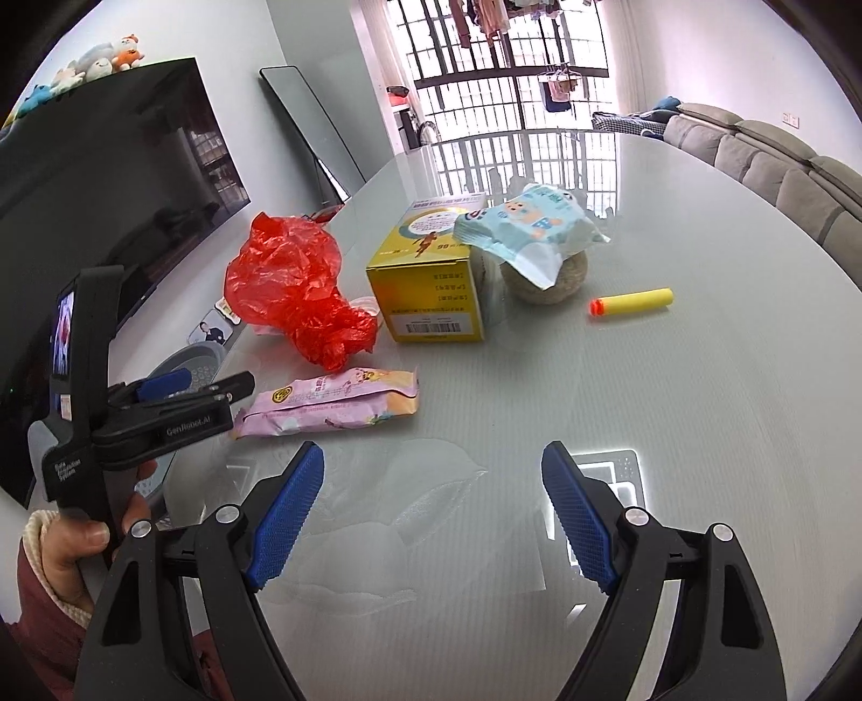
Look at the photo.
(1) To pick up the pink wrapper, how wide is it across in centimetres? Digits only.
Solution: 3.4
